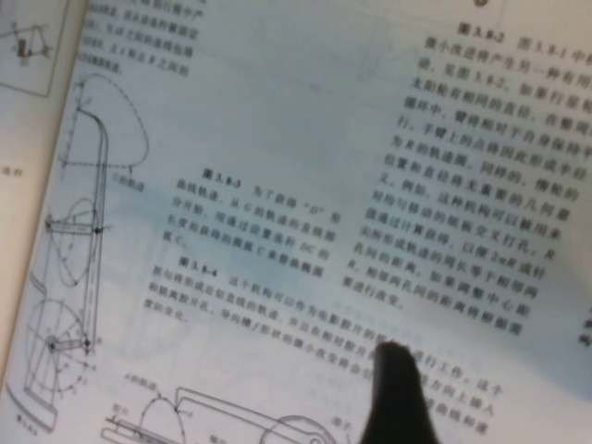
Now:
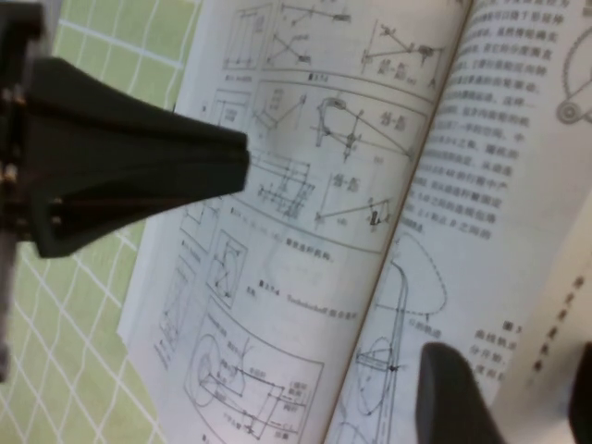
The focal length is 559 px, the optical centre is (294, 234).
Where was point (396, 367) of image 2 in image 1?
[101, 229]
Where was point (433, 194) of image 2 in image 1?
[127, 26]
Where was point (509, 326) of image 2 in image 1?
[209, 173]
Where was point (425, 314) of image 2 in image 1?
[129, 167]
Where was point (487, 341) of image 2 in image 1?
[188, 192]
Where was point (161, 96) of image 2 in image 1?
out of view
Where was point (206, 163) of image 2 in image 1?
out of view
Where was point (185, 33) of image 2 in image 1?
out of view
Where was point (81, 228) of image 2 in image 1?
out of view
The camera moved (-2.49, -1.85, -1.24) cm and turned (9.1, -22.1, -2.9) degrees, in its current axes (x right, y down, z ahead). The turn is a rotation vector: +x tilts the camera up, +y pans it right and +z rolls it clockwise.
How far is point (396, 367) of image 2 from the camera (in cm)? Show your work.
In image 1: (101, 229)
Lens distortion: small
With the camera's turn undone = (101, 229) rotated by (-9.1, 22.1, 2.9) degrees = (322, 313)
Disparity in x = 322 - 396 = -74 px
Pixels from centre = 322 - 294 = 28 px
Depth = (focal length * move right - pixels from centre * move ahead) / disparity = (559 * (-2.49) - 28 * (-1.24)) / (-74) = (-1391.91 - (-34.72)) / (-74) = -1357.19 / (-74) = 18.3 cm
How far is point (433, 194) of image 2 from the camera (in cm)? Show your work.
In image 1: (127, 26)
Lens distortion: small
With the camera's turn undone = (127, 26) rotated by (-9.1, 22.1, 2.9) degrees = (358, 126)
Disparity in x = 358 - 433 = -75 px
Pixels from centre = 358 - 294 = 64 px
Depth = (focal length * move right - pixels from centre * move ahead) / disparity = (559 * (-2.49) - 64 * (-1.24)) / (-75) = (-1391.91 - (-79.36)) / (-75) = -1312.55 / (-75) = 17.5 cm
